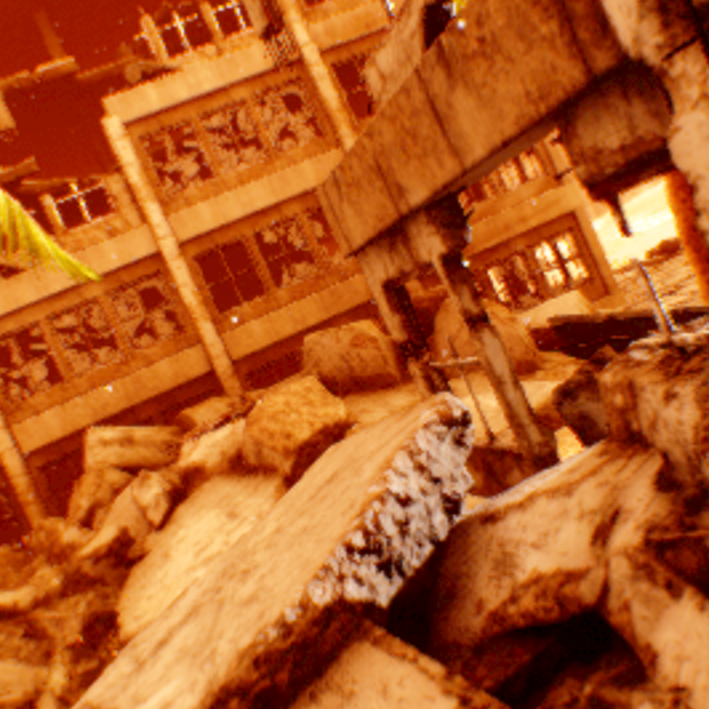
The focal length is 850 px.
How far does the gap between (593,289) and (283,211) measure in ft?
27.0

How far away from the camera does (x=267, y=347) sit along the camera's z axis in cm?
2006

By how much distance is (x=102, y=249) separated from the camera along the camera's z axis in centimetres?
1915

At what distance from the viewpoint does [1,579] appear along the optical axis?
47.0ft

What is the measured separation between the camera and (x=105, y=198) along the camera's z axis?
23811mm

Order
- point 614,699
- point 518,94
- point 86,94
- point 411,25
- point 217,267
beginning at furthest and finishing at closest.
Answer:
point 217,267, point 86,94, point 411,25, point 518,94, point 614,699

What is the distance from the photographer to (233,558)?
6.16m

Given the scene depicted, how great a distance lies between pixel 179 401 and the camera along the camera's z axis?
19.5 meters

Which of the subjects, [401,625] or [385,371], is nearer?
[401,625]

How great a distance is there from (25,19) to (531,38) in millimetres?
26644

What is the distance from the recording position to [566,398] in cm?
629

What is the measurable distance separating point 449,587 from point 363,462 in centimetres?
106

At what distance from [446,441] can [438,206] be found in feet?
5.12

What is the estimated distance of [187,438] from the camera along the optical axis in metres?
16.5

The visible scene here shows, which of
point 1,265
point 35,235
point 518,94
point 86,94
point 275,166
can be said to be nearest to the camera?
point 518,94

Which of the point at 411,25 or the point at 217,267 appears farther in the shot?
the point at 217,267

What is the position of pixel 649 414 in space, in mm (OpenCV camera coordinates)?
(1432, 290, 4212)

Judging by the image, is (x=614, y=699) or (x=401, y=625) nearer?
(x=614, y=699)

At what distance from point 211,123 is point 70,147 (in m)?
9.28

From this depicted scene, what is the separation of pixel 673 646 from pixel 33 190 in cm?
2096

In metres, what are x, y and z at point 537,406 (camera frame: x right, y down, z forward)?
(2.54, 0.72, 12.06)

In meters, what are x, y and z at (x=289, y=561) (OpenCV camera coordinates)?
(-0.40, 1.24, 5.16)

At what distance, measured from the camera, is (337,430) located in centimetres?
1378
